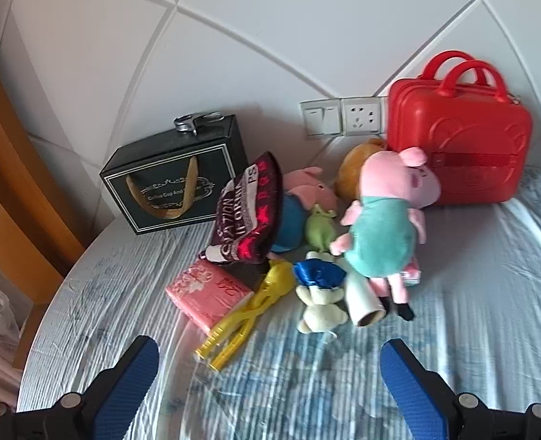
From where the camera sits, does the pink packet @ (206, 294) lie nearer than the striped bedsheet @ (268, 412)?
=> no
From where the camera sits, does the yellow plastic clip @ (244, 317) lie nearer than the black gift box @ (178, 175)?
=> yes
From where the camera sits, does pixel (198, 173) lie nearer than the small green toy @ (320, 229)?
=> no
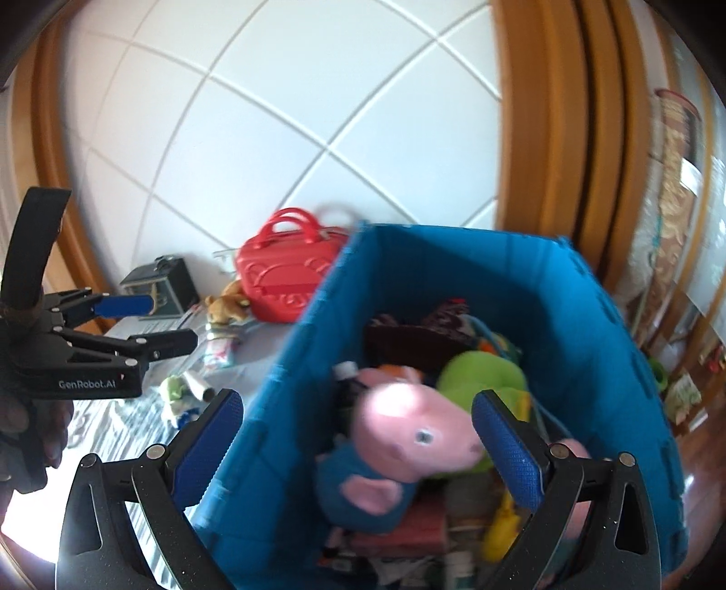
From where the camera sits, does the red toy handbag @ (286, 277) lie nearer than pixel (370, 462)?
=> no
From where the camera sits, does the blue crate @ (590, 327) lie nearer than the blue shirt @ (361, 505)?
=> no
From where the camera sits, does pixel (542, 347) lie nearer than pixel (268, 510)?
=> no
